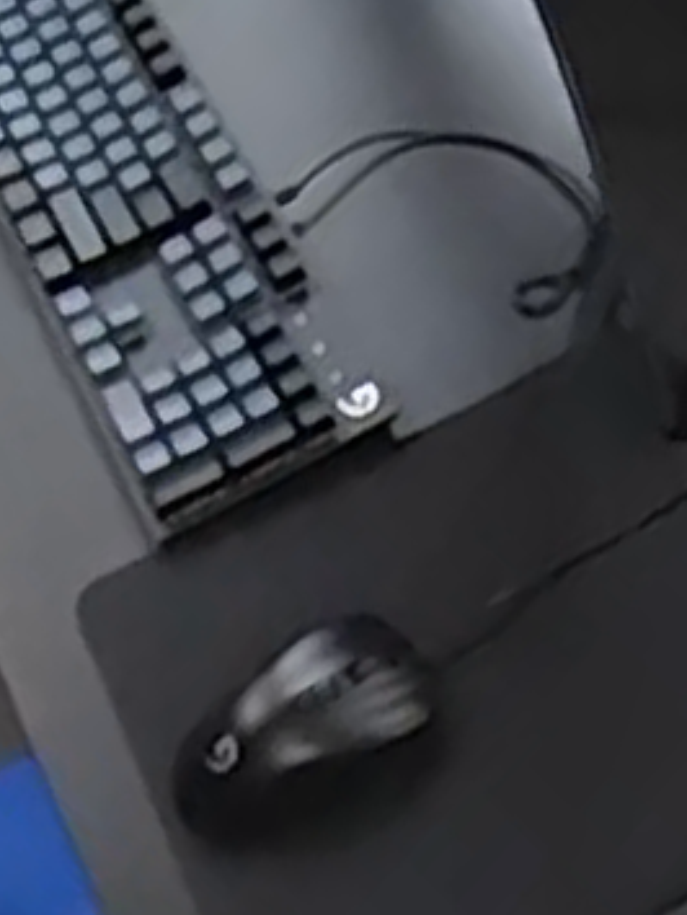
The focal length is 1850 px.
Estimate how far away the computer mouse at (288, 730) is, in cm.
81.4
